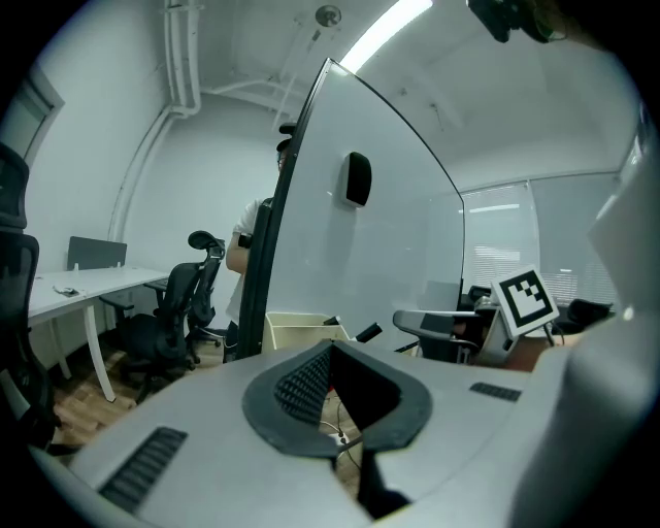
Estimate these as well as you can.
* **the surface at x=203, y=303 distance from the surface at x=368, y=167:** 180 cm
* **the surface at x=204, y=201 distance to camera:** 150 cm
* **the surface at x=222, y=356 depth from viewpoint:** 134 cm
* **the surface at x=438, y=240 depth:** 60 cm
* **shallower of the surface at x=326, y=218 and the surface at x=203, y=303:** the surface at x=326, y=218
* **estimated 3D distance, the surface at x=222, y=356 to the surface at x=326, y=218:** 191 cm
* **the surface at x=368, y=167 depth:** 30 cm
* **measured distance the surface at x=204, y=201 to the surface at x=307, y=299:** 206 cm
